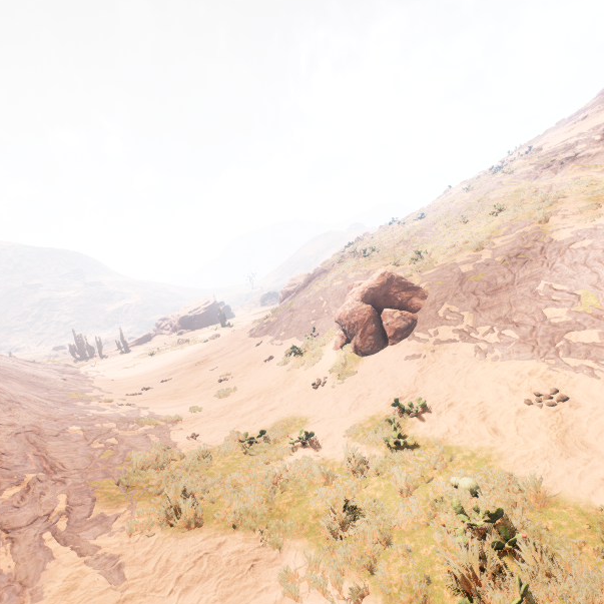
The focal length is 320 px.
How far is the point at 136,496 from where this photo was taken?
6063 millimetres

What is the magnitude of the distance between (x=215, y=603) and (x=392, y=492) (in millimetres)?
3195

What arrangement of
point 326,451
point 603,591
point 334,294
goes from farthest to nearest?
point 334,294 → point 326,451 → point 603,591

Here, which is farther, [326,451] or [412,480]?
[326,451]

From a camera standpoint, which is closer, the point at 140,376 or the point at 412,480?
the point at 412,480

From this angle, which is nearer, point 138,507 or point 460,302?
point 138,507

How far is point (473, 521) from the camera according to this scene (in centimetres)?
453

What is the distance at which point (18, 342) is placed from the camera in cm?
7448

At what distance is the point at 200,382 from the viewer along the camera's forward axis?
17.5 m

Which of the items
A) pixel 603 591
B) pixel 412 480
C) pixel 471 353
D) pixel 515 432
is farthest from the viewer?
pixel 471 353

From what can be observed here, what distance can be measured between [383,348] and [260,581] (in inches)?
349

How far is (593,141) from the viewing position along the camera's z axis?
59.4ft

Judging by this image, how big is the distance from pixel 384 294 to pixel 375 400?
5175 mm

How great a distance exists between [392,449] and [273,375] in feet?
28.4

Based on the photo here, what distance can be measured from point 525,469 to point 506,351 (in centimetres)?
402

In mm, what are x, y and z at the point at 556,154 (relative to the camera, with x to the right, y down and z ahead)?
(15052, -8669, 19205)

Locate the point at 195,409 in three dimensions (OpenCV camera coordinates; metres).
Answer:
(-4.09, 4.15, 12.24)

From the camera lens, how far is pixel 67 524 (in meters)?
5.13

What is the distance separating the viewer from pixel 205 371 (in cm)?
2004

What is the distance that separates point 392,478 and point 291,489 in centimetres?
198

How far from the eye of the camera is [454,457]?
6.13 metres

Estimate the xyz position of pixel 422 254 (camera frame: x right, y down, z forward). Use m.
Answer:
(6.25, -2.41, 16.77)

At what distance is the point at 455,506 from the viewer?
185 inches
